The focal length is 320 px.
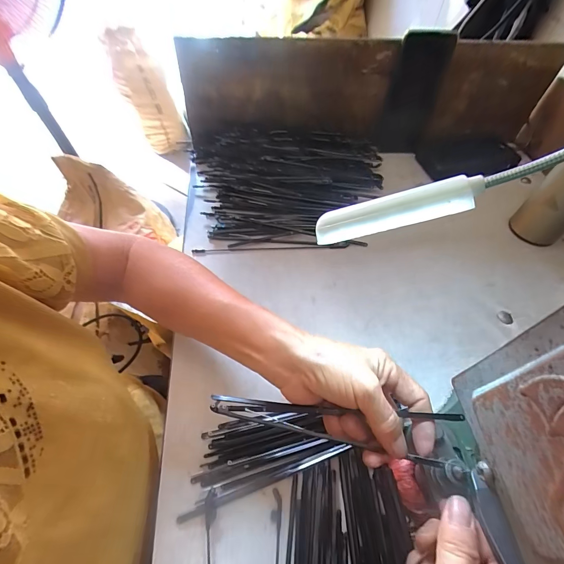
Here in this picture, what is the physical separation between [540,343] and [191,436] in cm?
27.4

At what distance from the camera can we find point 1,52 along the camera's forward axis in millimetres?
758

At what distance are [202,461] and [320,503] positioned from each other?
106 millimetres

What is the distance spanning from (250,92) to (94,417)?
0.512 meters

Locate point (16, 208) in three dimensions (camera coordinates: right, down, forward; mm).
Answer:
(-193, -54, 229)

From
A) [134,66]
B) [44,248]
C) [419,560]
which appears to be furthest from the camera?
[134,66]

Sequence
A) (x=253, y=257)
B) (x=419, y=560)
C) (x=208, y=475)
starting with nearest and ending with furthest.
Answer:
(x=419, y=560)
(x=208, y=475)
(x=253, y=257)

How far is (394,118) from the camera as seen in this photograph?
0.583 m

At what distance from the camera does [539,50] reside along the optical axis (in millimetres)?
484

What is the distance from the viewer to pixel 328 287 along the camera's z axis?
15.31 inches

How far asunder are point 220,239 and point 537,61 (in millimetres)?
570

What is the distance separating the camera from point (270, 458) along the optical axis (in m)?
0.274

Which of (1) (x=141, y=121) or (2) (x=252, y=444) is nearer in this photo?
(2) (x=252, y=444)

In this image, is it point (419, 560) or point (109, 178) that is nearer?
point (419, 560)

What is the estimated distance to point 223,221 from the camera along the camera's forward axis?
43.9 centimetres

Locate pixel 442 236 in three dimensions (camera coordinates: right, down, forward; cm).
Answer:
(22.1, -6.3, 43.4)

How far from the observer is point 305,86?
1.720 ft

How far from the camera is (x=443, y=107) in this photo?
0.560m

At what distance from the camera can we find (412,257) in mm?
411

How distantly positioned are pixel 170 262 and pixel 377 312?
238mm

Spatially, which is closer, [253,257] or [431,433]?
[431,433]

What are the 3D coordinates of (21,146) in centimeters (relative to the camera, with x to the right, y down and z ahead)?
(-90.6, -47.1, 109.7)

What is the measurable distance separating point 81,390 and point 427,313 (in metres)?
0.352
